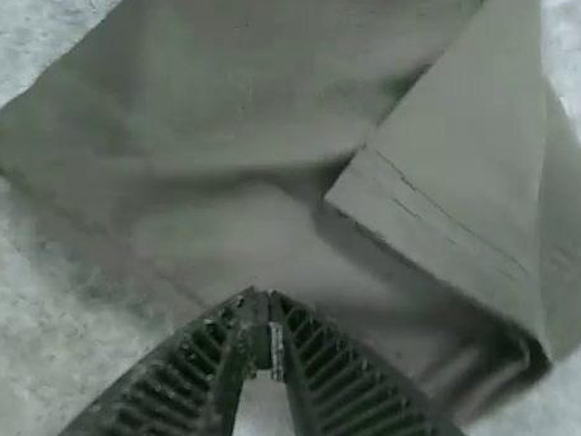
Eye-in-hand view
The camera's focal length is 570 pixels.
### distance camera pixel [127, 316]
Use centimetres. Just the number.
19.5

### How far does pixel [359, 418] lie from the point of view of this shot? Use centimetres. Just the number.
9.3

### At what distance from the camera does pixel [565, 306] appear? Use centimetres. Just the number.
20.2

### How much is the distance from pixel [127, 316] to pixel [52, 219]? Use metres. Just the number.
0.040

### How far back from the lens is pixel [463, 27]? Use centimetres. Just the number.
18.7

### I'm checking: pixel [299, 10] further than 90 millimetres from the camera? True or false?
True.

